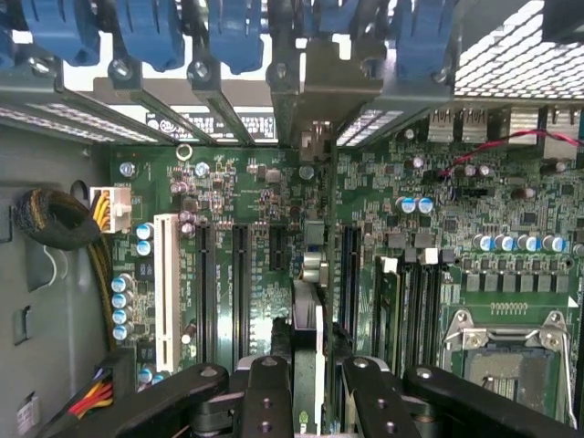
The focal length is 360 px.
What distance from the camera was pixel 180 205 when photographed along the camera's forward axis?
0.203 m

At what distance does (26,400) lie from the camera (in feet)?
0.492

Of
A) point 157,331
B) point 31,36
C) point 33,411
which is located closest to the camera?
point 31,36

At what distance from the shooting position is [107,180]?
0.660 feet

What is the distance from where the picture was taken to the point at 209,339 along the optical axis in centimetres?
20.7

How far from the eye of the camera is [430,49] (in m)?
0.080

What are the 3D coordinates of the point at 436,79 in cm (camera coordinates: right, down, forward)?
(3.7, -3.6, 9.0)

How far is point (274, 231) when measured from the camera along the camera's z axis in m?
0.201

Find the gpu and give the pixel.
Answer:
(308, 315)

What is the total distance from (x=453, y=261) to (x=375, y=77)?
13.2 centimetres

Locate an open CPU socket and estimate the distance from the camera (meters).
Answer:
(502, 356), 0.210 meters

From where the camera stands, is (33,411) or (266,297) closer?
(33,411)

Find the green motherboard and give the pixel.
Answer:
(255, 229)

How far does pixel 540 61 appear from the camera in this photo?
116 mm

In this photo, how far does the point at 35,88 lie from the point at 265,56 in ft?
0.198

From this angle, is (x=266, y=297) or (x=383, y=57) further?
(x=266, y=297)

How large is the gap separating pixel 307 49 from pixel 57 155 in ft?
0.447

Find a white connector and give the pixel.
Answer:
(108,210)

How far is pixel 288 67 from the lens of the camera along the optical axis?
0.301 feet

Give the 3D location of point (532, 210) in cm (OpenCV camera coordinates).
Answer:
(13.9, -0.7, 20.5)

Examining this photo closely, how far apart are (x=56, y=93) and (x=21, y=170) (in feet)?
0.228
